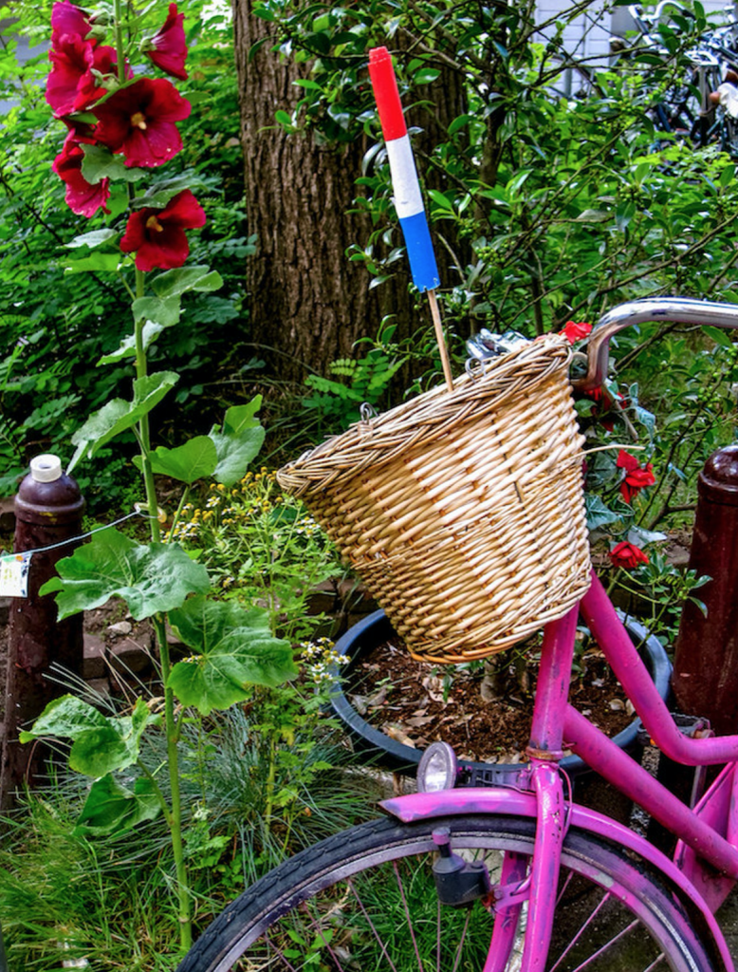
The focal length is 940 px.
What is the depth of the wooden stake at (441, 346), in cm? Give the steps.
Edge pixels: (430, 289), (451, 390)
Actual size: about 13.7 cm
Apparent size = sqrt((451 - 430)^2 + (390 - 289)^2) = 103 px
Distance from the camera = focal length * actual size / apparent size = 940 * 13.7 / 103 = 125.0 cm
